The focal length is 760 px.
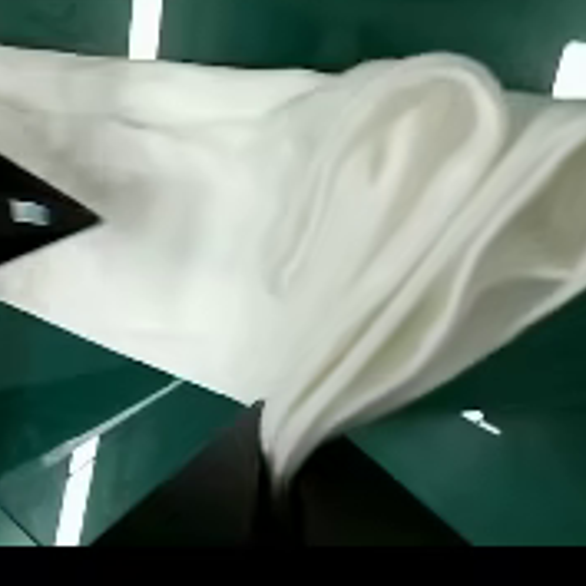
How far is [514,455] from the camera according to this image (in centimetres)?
31.5

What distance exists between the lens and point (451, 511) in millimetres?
337

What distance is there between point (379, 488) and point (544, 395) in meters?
0.20

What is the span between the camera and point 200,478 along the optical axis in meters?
0.12

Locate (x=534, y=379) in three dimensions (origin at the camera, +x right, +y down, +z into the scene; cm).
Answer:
(9.4, 3.4, 30.2)

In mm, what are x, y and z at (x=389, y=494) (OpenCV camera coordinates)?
(15, 32, 121)

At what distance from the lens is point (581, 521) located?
0.999 ft

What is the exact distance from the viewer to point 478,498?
32.9 centimetres

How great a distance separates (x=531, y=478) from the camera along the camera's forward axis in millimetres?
313

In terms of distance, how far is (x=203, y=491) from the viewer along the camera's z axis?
11.9 cm

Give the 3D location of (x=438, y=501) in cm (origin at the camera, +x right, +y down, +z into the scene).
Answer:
(6.4, 9.2, 33.9)

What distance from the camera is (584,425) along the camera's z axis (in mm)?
296

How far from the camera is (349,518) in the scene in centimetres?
11.2
